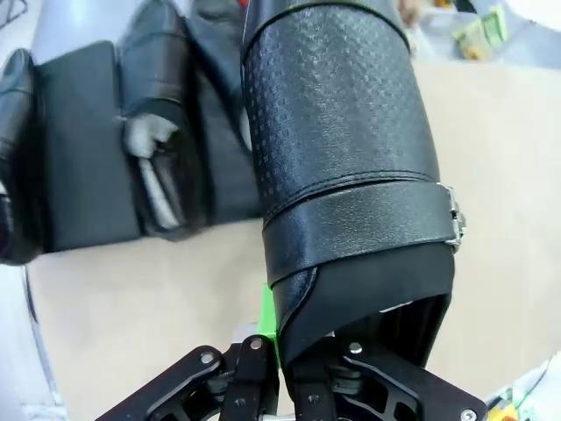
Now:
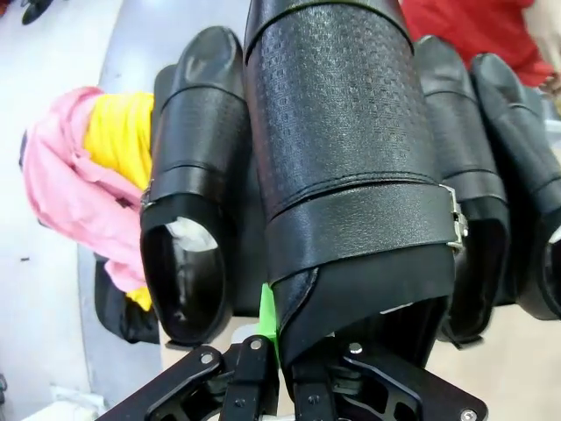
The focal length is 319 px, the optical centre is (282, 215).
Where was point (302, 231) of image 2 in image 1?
moved
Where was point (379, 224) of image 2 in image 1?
moved
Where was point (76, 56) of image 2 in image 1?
out of view
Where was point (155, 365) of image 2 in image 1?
[104, 365]
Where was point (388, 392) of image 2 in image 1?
on the gripper
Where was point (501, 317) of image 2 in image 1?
hidden
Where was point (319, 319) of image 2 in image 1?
on the gripper
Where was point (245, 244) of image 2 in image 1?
[51, 195]
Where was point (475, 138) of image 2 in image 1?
[162, 63]
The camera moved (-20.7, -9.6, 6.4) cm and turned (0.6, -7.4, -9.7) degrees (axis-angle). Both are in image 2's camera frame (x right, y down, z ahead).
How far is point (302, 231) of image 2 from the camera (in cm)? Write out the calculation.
Match in image 1: it moved, so can't triangulate
Depth by eye ≈ 9.9 cm
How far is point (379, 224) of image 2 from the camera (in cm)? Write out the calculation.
Match in image 1: it moved, so can't triangulate
Depth by eye ≈ 9.2 cm
